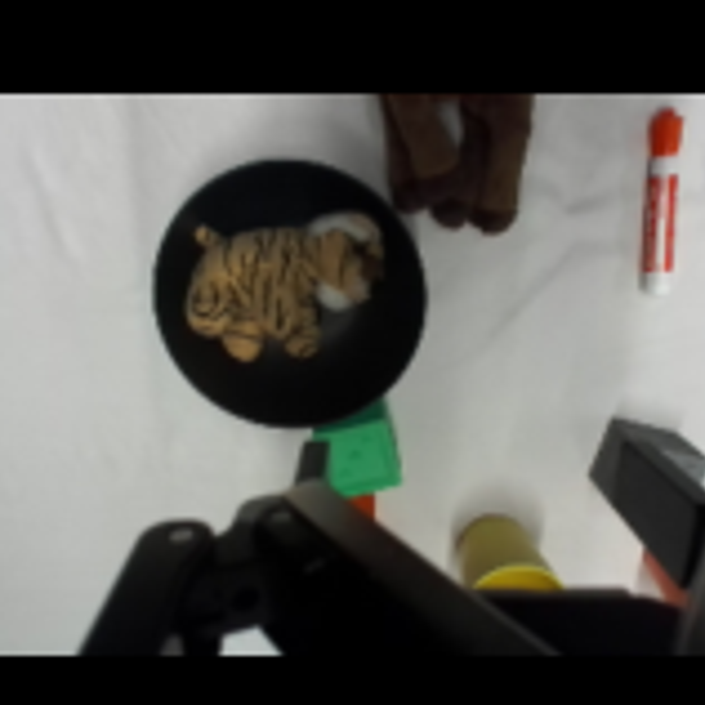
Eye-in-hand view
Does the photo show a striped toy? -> yes
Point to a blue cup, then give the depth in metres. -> I don't see the blue cup anywhere in the frame.
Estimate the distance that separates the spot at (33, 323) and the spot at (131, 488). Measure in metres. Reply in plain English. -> That's roughly 0.155 m.
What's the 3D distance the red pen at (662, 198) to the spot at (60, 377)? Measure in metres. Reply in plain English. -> I'd say 0.473 m.
